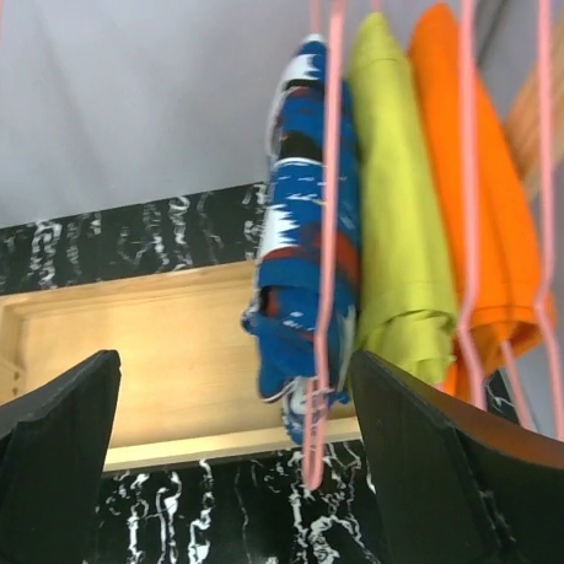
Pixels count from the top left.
> If a hook dragged the lime-green garment at (408, 294) horizontally until it reached the nearer side edge of the picture, would it move right or left?
right
> Would cropping away the right half of this picture keep the part of the lime-green garment at (408, 294) in view?
no
> Which vertical edge of the picture, left or right, is furthest from the orange garment at (503, 315)?
left
